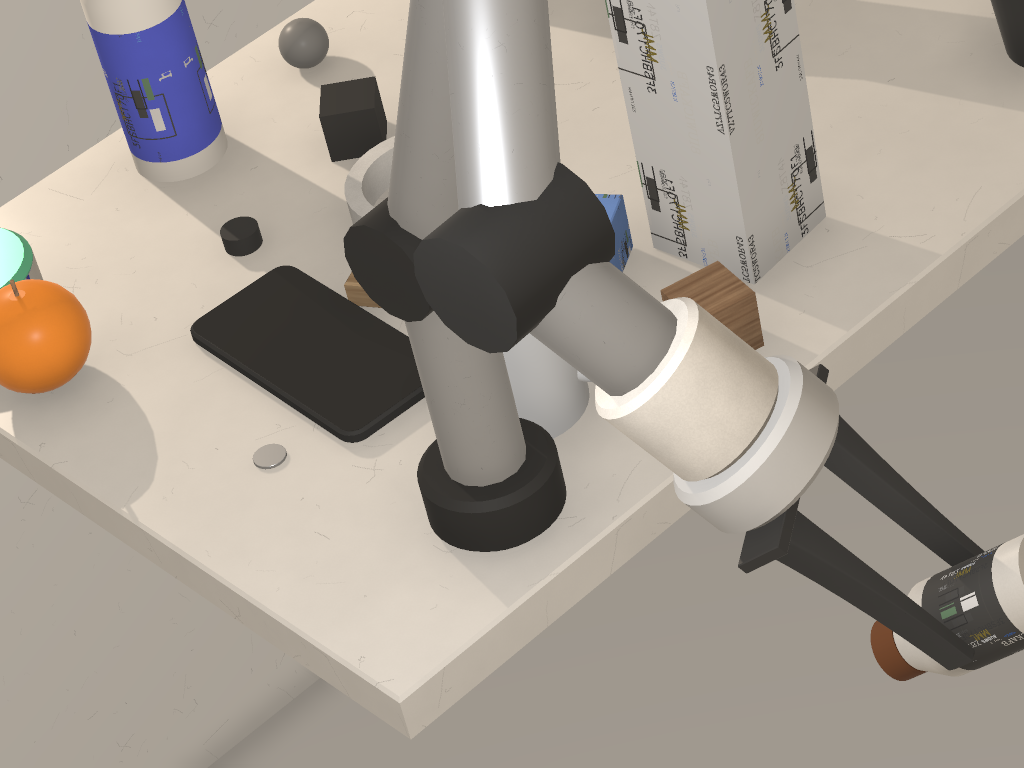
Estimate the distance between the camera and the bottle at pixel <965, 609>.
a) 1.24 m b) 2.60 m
a
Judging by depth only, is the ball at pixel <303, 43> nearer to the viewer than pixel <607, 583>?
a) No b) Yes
b
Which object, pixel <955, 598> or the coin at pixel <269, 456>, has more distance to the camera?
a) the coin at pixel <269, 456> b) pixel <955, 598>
a
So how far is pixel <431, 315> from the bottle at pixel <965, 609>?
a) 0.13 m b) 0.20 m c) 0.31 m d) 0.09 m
c
